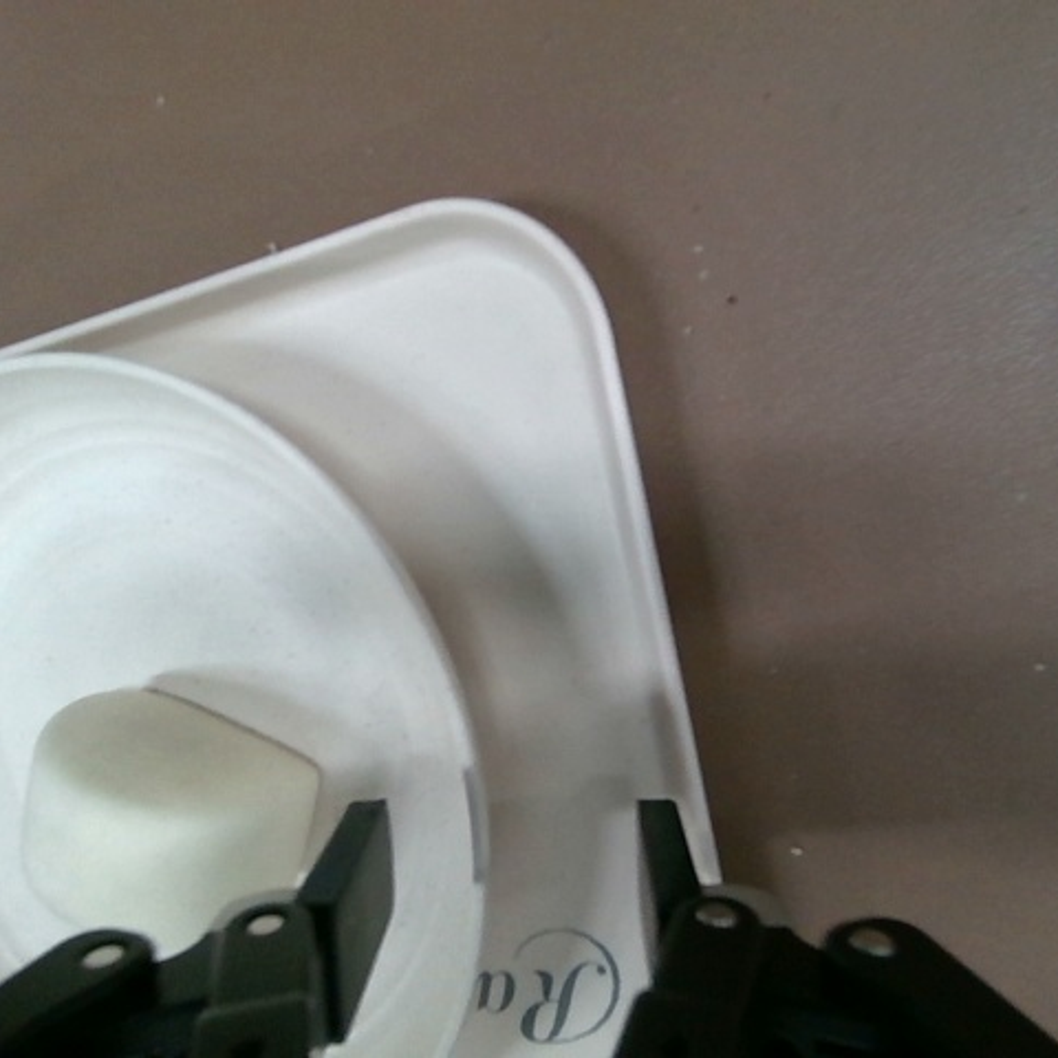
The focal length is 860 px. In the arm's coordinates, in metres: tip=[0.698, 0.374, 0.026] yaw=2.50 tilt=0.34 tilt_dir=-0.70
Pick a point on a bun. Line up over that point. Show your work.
Bun: at (168, 805)
Where the gripper would land: (553, 795)
Offset right in the picture ≈ -0.068 m
Offset up in the picture ≈ 0.004 m
Picture right, in the arm's axes = (cos(yaw), sin(yaw)) = (cos(2.50), sin(2.50)) = (-0.801, 0.598)
Picture up, in the arm's axes = (-sin(yaw), cos(yaw)) = (-0.598, -0.801)
Move = offset right × picture right + offset up × picture up = -0.068 × (-0.801, 0.598) + 0.004 × (-0.598, -0.801) = (0.052, -0.044) m
New position = tip + move = (0.698, 0.374) + (0.052, -0.044) = (0.750, 0.330) m
Length of the move = √(0.052² + (-0.044)²) = 0.068 m
Lined up before the move (within 0.02 m)? 0.068 ≥ 0.02, so no
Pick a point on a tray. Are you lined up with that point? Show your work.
Tray: at (521, 441)
Where the gripper would land: (553, 795)
Offset right in the picture ≈ -0.005 m
Offset up in the picture ≈ 0.077 m
Picture right, in the arm's axes = (cos(yaw), sin(yaw)) = (cos(2.50), sin(2.50)) = (-0.801, 0.598)
Picture up, in the arm's axes = (-sin(yaw), cos(yaw)) = (-0.598, -0.801)
Move = offset right × picture right + offset up × picture up = -0.005 × (-0.801, 0.598) + 0.077 × (-0.598, -0.801) = (-0.042, -0.065) m
New position = tip + move = (0.698, 0.374) + (-0.042, -0.065) = (0.656, 0.309) m
Length of the move = √((-0.042)² + (-0.065)²) = 0.077 m
Lined up (within 0.02 m)? 0.077 ≥ 0.02, so no
